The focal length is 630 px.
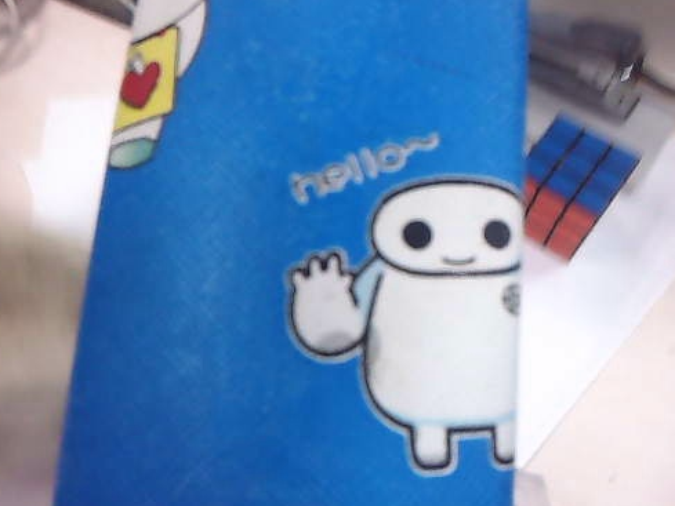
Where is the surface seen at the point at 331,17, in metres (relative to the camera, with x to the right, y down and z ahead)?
(-0.001, -0.036, 0.096)

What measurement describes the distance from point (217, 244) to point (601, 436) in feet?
1.106

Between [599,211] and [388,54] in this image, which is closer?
[388,54]

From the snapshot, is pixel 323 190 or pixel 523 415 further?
pixel 523 415

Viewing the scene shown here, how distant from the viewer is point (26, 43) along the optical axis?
0.510 m

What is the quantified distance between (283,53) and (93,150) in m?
0.382

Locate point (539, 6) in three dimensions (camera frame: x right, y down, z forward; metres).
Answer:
(0.157, -0.192, 0.498)

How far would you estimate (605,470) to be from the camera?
13.74 inches

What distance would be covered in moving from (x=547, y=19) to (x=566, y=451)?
31.1 centimetres

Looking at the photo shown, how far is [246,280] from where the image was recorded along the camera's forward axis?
0.283ft

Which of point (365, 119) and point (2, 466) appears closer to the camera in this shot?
point (365, 119)

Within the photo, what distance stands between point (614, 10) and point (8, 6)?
0.482 m

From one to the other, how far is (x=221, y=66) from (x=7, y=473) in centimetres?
34.5

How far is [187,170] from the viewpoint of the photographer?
9.0 centimetres

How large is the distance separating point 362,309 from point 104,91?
453 mm

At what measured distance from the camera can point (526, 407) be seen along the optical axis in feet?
1.207

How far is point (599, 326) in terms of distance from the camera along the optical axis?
0.392m

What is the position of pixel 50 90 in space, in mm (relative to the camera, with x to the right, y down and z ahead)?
(-213, -121, 476)

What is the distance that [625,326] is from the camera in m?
0.392

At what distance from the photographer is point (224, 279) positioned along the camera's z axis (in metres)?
0.086

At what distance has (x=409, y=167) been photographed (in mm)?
89
